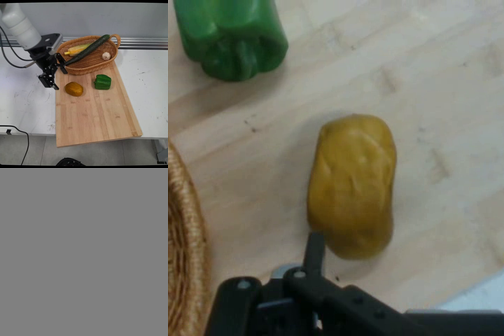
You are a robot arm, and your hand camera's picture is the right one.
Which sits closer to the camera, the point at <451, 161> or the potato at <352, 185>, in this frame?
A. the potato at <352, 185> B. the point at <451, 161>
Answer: A
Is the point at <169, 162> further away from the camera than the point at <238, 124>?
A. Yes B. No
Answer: B
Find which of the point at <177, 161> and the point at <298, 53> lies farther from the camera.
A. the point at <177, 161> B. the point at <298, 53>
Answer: B
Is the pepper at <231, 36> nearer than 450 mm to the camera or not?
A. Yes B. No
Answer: A
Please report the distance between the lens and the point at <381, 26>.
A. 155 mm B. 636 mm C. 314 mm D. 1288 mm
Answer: C
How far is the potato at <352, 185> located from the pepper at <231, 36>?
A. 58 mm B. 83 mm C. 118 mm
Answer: C
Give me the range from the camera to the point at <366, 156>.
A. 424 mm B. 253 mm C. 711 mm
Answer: B
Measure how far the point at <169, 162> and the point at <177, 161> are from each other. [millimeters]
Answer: 4 mm.
